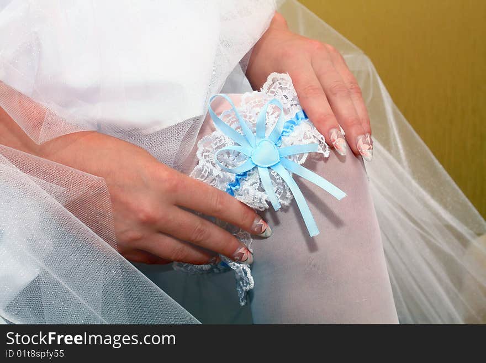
Operator: Measure how far the blue satin ribbon located at (271, 157) and point (417, 211) are from each other.
(A) 0.180 m
(B) 0.272 m
Robot: B
Operator: Measure how far point (57, 130) and point (474, 298) are from each other.
(A) 0.440 m
(B) 0.827 m
(C) 1.555 m
Robot: A
Operator: Range to point (316, 280)?
(A) 0.601 m
(B) 0.280 m
Robot: A
Operator: Report the depth value at the blue satin ribbon located at (271, 157).
(A) 0.592 m
(B) 1.063 m
Robot: A
